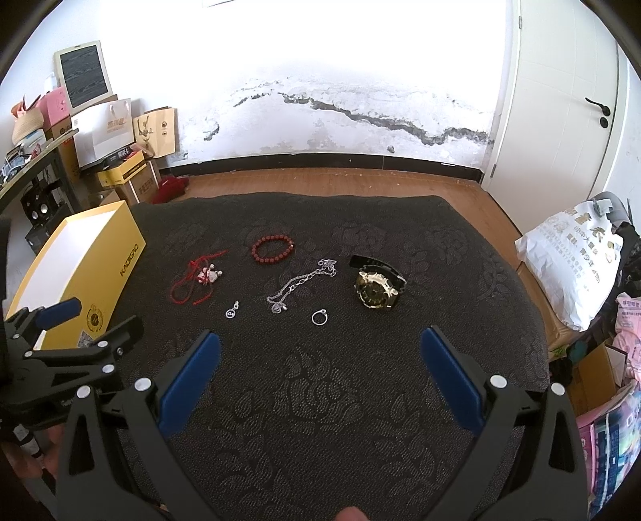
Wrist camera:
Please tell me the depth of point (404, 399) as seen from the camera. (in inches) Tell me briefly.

Maybe 8.9 inches.

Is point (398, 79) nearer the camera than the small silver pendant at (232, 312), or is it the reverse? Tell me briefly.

The small silver pendant at (232, 312), by the look of it.

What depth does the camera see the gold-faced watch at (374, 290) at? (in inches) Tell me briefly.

Maybe 11.6 inches.

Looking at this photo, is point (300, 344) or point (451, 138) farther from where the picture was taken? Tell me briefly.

Looks like point (451, 138).

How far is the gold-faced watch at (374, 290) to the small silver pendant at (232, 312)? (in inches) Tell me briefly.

My estimate is 7.3 inches.

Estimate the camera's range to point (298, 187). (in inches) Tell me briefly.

It's roughly 55.6 inches from the lens.

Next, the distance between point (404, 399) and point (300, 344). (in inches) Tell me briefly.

About 5.3 inches apart.

